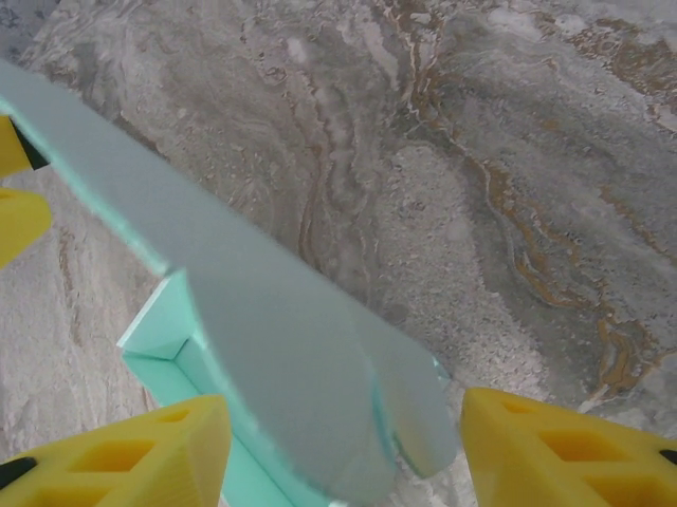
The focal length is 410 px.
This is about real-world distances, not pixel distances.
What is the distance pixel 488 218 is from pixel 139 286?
0.819ft

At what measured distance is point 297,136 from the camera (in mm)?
290

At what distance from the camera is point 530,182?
21.3cm

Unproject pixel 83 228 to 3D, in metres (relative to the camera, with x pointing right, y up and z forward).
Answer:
(-0.226, 0.022, 0.360)

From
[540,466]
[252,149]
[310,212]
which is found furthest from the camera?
[252,149]

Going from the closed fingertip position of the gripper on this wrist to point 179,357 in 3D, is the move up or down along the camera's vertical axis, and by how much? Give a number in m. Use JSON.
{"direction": "down", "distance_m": 0.032}

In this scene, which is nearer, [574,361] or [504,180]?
[574,361]

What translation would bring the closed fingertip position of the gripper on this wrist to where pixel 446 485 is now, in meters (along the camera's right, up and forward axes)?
(0.047, -0.069, 0.092)

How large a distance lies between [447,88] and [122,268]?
272mm

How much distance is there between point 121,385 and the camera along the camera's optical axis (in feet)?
0.933

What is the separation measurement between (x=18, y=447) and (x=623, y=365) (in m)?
0.395

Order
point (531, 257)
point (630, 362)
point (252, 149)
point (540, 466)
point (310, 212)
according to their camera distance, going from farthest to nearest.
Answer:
point (252, 149) > point (310, 212) > point (531, 257) > point (630, 362) > point (540, 466)

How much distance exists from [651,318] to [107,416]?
0.322m

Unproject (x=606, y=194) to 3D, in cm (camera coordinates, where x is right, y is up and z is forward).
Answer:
(12.8, 2.8, 19.6)

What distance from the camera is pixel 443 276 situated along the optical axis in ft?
0.710

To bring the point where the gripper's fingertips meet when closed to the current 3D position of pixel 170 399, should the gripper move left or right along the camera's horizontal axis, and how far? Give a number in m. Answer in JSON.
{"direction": "left", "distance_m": 0.104}

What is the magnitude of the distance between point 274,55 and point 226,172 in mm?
105

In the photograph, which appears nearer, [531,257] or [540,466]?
[540,466]

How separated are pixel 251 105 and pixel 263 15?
0.093 meters

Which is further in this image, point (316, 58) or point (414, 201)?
point (316, 58)

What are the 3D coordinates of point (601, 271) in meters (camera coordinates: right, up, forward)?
(0.119, -0.008, 0.187)

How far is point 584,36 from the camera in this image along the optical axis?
226 millimetres

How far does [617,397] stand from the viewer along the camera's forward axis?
170mm

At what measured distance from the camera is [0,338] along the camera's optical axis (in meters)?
0.358

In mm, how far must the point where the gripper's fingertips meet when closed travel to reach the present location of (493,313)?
130

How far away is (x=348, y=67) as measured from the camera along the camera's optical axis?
0.291m

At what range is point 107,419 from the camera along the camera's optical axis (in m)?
0.279
